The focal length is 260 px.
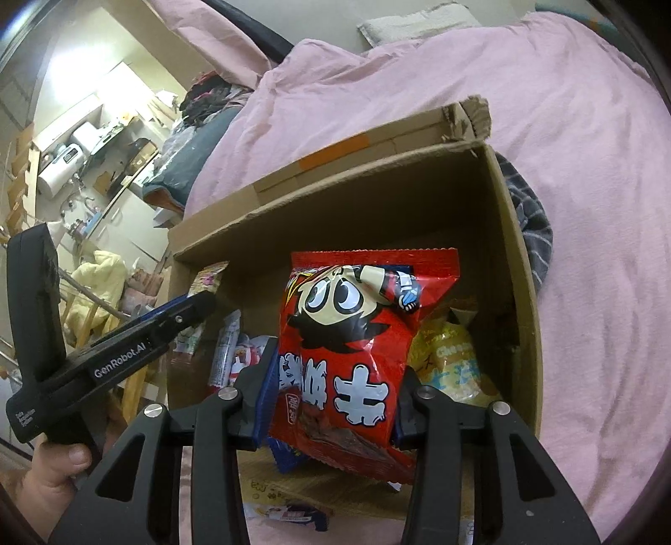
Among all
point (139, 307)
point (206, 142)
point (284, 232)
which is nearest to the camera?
point (284, 232)

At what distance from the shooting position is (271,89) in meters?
0.603

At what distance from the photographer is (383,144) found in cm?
27.1

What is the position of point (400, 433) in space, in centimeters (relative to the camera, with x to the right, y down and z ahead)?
(2.2, 4.6, 6.4)

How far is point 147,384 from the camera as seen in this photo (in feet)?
3.845

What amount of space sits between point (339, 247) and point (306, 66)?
0.799 metres

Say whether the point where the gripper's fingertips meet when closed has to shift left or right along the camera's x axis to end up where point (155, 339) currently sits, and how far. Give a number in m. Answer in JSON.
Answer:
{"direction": "left", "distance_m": 0.091}

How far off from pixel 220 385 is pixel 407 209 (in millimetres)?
216

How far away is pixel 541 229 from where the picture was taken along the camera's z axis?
0.159 m

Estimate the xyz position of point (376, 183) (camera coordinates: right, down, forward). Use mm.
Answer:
(29, -54, 138)

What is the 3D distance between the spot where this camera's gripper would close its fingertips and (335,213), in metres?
0.091

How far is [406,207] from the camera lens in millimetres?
163

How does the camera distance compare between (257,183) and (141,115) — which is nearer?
(257,183)

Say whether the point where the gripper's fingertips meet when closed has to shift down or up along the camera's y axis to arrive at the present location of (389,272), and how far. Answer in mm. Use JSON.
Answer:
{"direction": "up", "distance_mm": 39}

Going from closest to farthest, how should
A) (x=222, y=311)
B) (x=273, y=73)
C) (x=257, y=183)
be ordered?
(x=222, y=311) → (x=257, y=183) → (x=273, y=73)

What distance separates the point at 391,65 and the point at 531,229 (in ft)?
2.516

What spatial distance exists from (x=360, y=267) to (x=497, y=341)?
5.06 inches

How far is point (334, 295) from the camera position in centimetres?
9.1

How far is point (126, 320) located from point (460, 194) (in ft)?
5.376

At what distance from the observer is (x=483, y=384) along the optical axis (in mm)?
118

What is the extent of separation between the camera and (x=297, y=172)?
1.079ft

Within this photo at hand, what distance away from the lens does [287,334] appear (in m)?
0.101

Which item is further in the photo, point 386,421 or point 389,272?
point 389,272

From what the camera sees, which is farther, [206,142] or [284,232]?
[206,142]

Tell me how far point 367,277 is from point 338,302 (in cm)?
1.3

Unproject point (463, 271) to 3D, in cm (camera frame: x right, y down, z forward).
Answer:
(10.8, -0.5, 18.1)

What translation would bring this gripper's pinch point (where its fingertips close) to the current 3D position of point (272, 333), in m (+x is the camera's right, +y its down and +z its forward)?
(-0.057, 0.023, 0.140)
